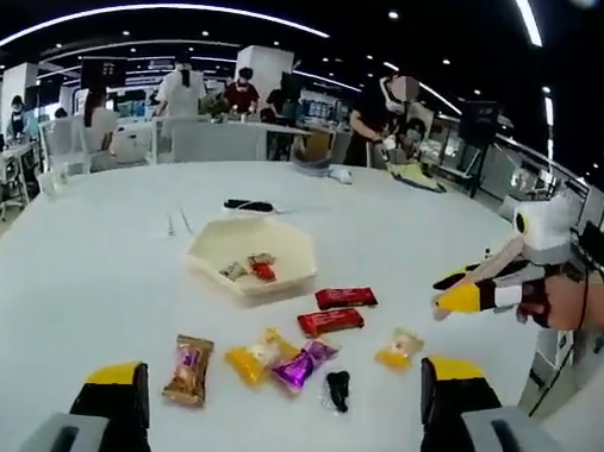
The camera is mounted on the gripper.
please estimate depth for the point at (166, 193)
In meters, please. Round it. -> 0.63
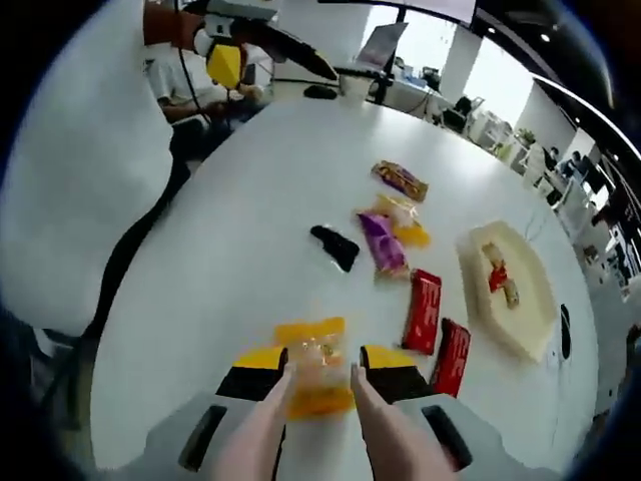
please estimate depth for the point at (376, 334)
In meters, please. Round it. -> 0.16
